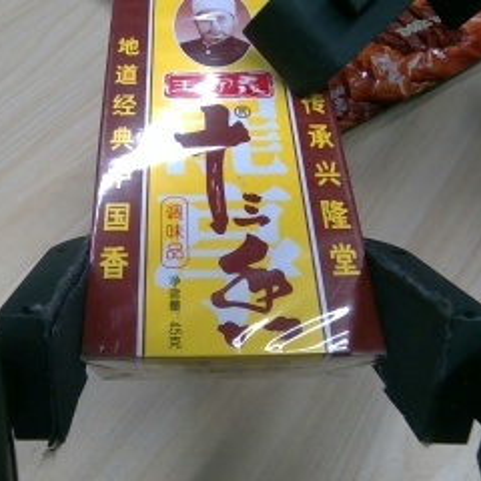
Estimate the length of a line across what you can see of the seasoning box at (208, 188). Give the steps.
Actual size ≈ 5.0 cm
Edge pixels: (97, 188), (349, 188)
Size in the image = 349 - 97 = 252 px
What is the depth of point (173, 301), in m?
0.076
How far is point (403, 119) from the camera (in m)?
0.212
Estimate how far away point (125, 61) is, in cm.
10.2
